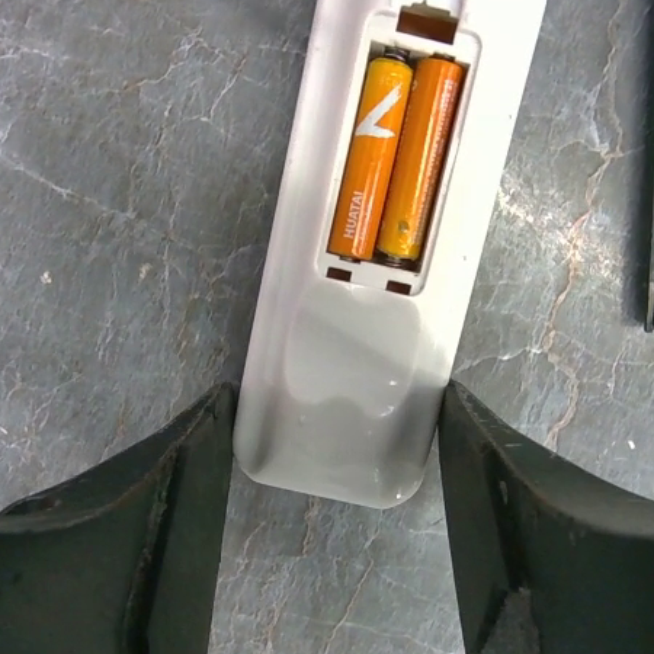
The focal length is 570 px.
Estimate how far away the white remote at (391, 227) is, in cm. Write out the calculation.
Real size ≈ 4.6 cm
Edge pixels: (277, 204), (481, 246)
Size in pixels = √((481 − 277)² + (246 − 204)²) = 208 px
Depth = focal length × real size / size in pixels = 570 × 4.6 / 208 = 12.6 cm
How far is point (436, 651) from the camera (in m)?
0.17
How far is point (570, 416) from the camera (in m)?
0.15
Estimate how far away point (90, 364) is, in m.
0.15
